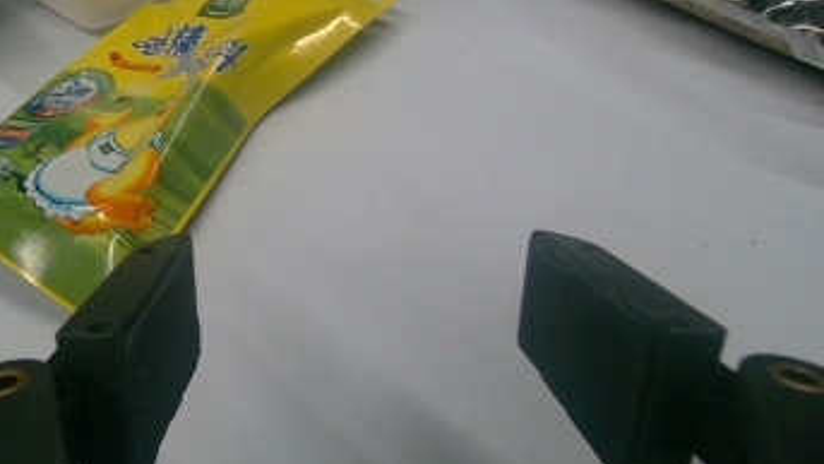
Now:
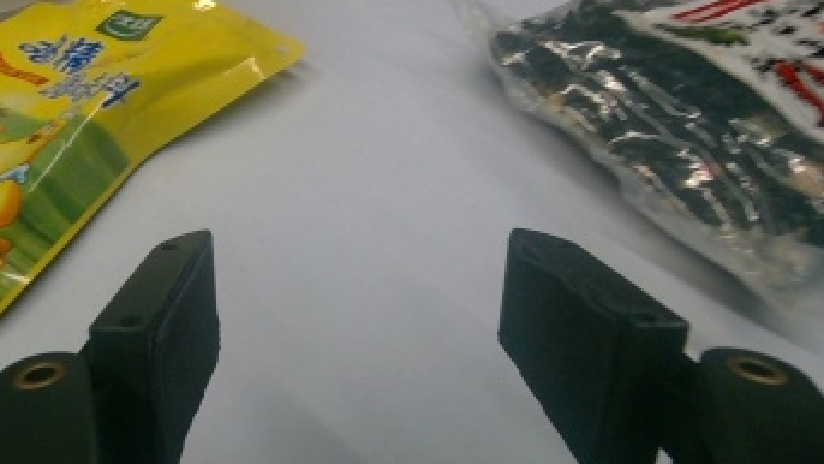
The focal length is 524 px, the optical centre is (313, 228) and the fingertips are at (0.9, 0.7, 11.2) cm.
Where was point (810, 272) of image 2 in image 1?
out of view
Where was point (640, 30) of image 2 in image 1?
out of view
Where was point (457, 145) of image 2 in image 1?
[576, 54]
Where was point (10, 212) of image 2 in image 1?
[153, 174]
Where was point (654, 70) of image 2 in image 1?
out of view
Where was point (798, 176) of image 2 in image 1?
out of view
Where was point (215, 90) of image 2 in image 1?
[315, 45]
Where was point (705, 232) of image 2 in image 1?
out of view
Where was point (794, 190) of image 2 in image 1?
out of view
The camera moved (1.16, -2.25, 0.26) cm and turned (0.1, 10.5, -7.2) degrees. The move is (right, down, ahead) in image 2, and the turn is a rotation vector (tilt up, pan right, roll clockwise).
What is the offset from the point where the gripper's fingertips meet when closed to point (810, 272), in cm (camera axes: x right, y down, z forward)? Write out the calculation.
In image 1: out of view, so can't triangulate
Depth ≈ 15.9 cm
Right of the camera = (x - centre x) × depth / focal length = (810 - 313) × 15.9 / 524 = 15.1 cm
Down from the camera = (y - centre y) × depth / focal length = (272 - 228) × 15.9 / 524 = 1.3 cm
Offset = (right, down, depth) - fingertips = (15.1, 1.3, 15.9) - (0.9, 0.7, 11.2) = (14.2, 0.6, 4.7) cm
Between the fingers? no
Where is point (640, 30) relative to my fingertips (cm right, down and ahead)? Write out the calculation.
In image 1: out of view, so can't triangulate
Depth ≈ 22.3 cm
Right of the camera = (x - centre x) × depth / focal length = (640 - 313) × 22.3 / 524 = 13.9 cm
Down from the camera = (y - centre y) × depth / focal length = (30 - 228) × 22.3 / 524 = -8.4 cm
Offset = (right, down, depth) - fingertips = (13.9, -8.4, 22.3) - (0.9, 0.7, 11.2) = (13.0, -9.1, 11.1) cm
Between the fingers? no
